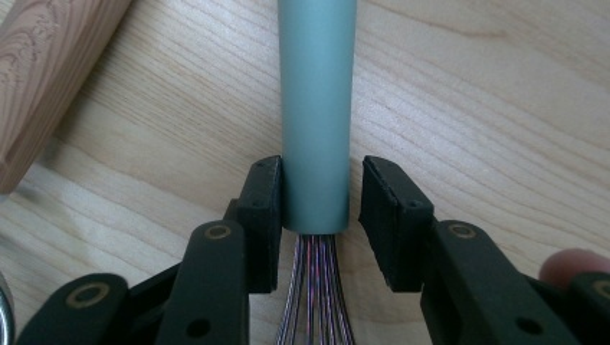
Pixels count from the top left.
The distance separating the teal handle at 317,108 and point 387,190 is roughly 28 mm.
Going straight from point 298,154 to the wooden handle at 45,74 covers 79 mm.
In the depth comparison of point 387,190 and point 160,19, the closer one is point 387,190.
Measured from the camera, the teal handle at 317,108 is 82 mm away.
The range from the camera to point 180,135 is 115 mm.
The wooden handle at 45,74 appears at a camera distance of 92 mm.
